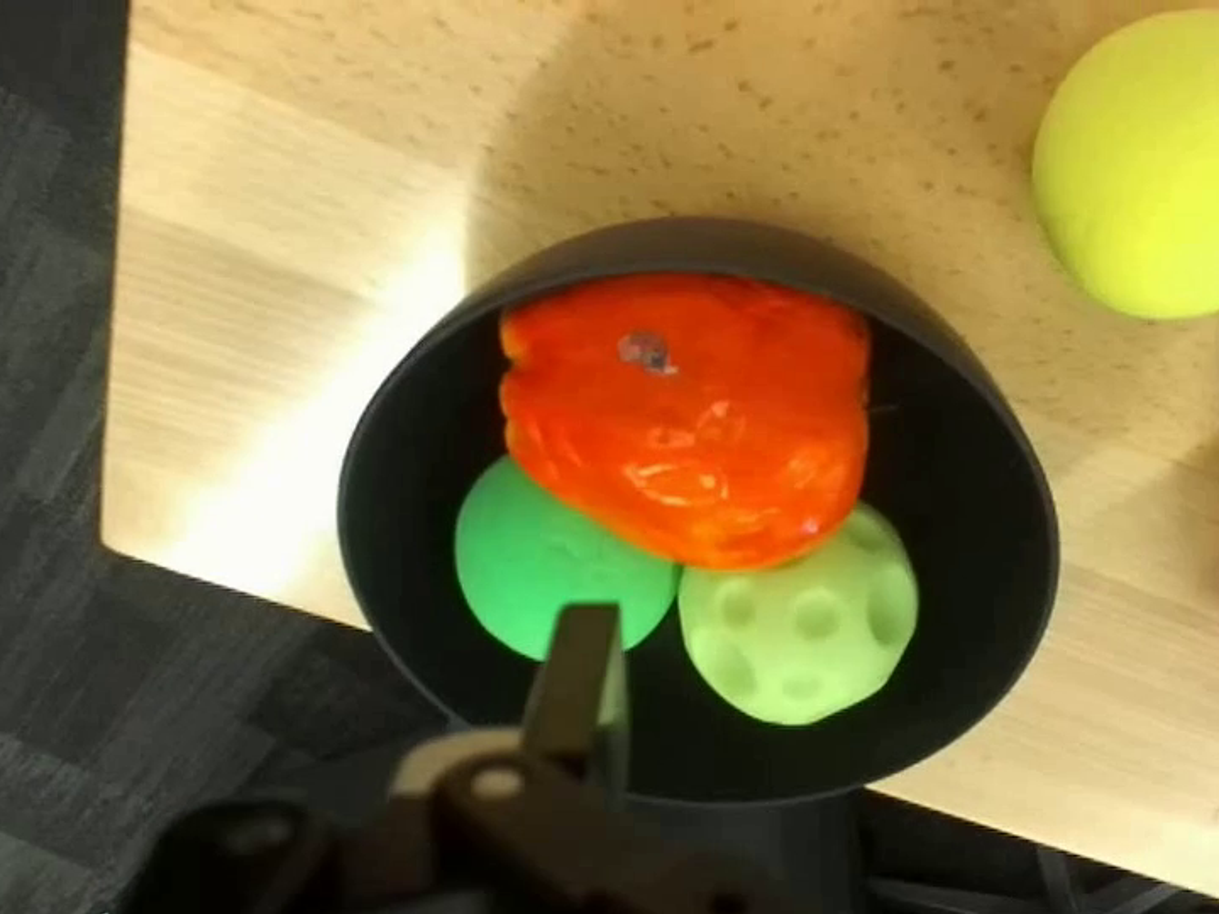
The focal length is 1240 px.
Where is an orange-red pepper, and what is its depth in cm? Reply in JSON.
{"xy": [693, 415], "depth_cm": 25.8}
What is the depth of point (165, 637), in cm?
165.9
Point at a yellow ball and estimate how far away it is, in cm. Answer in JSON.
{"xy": [1184, 159], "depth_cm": 23.3}
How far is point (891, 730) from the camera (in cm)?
33.5
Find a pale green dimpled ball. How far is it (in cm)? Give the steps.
Location: (799, 620)
Edges: (696, 666), (916, 583)
Size in the image = sqrt((916 - 696)**2 + (666 - 583)**2) = 235 px
Actual size ~ 5.9 cm
Distance = focal length * actual size / size in the image = 1240 * 5.9 / 235 = 31.1 cm
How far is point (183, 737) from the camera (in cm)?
179.9
